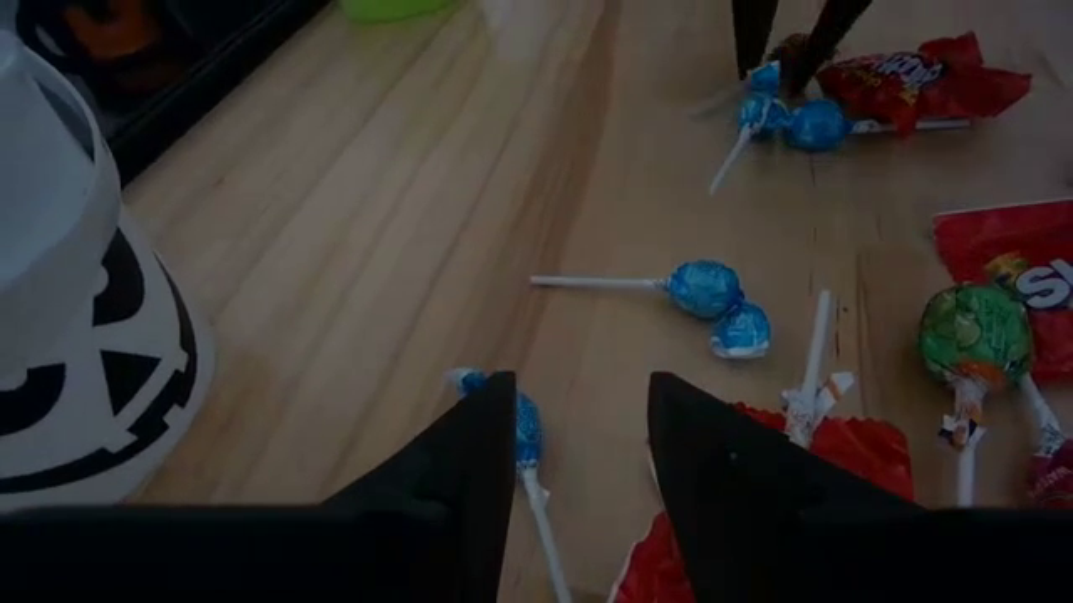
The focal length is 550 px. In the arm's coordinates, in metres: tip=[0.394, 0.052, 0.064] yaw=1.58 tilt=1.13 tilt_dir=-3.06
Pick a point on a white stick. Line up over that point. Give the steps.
White stick: pixel (533, 493)
Where the gripper would land: (608, 525)
Gap right in the image ~ -0.021 m
Gap up in the image ~ 0.009 m
Image right, in the arm's axes = (cos(yaw), sin(yaw)) = (cos(1.58), sin(1.58)) = (-0.009, 1.000)
Image up, in the arm's axes = (-sin(yaw), cos(yaw)) = (-1.000, -0.009)
Move = gap right * image right + gap up * image up = -0.021 * (-0.009, 1.000) + 0.009 * (-1.000, -0.009) = (-0.009, -0.021) m
Target = tip + move = (0.394, 0.052) + (-0.009, -0.021) = (0.385, 0.031) m
Distance to move = sqrt((-0.009)**2 + (-0.021)**2) = 0.023 m
Lined up before the move (within 0.02 m)? 0.023 >= 0.02, so no
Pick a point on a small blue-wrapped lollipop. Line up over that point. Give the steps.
Small blue-wrapped lollipop: pixel (701, 287)
Where the gripper would land: (608, 525)
Gap right in the image ~ 0.039 m
Gap up in the image ~ 0.071 m
Image right, in the arm's axes = (cos(yaw), sin(yaw)) = (cos(1.58), sin(1.58)) = (-0.009, 1.000)
Image up, in the arm's axes = (-sin(yaw), cos(yaw)) = (-1.000, -0.009)
Move = gap right * image right + gap up * image up = 0.039 * (-0.009, 1.000) + 0.071 * (-1.000, -0.009) = (-0.071, 0.038) m
Target = tip + move = (0.394, 0.052) + (-0.071, 0.038) = (0.323, 0.090) m
Distance to move = sqrt((-0.071)**2 + 0.038**2) = 0.081 m
Lined up before the move (within 0.02 m)? 0.081 >= 0.02, so no
